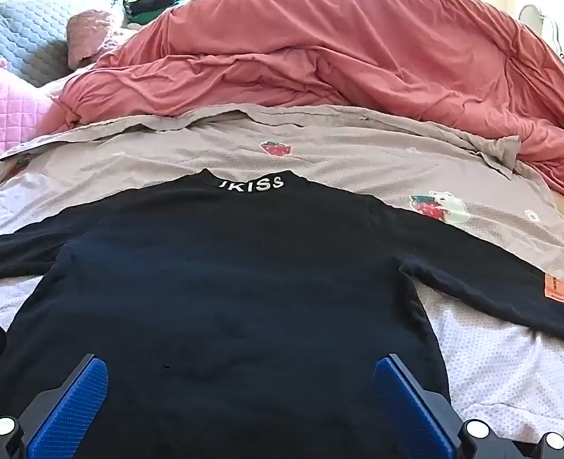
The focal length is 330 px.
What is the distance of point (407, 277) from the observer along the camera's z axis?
0.311 meters

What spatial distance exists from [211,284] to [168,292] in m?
0.044

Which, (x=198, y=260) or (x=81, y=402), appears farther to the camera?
(x=198, y=260)

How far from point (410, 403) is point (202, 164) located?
0.516 metres

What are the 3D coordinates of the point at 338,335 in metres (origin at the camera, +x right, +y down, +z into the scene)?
(0.052, 0.091, 0.274)

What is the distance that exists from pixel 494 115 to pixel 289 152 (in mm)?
517

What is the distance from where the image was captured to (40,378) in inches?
8.07

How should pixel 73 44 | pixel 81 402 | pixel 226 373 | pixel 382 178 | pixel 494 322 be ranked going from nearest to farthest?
pixel 81 402 → pixel 226 373 → pixel 494 322 → pixel 382 178 → pixel 73 44

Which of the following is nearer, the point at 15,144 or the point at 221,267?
the point at 221,267

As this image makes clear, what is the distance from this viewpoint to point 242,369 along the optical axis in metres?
0.240

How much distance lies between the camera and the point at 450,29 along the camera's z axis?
67.1 cm

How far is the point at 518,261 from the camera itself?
0.367 m

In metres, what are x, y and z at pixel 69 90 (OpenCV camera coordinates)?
(-0.587, -0.425, 0.740)

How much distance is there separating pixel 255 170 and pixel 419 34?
1.906 feet

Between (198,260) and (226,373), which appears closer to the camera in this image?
(226,373)

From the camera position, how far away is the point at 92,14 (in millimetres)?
913

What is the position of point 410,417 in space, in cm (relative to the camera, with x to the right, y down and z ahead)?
(4.1, 5.4, 8.1)

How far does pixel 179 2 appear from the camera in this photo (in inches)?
62.04

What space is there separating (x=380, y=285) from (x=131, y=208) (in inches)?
13.20

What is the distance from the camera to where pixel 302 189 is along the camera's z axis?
0.469 meters

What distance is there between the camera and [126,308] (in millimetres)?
278

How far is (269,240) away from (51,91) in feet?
3.041

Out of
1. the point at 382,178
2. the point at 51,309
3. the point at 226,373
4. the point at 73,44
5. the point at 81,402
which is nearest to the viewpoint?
the point at 81,402
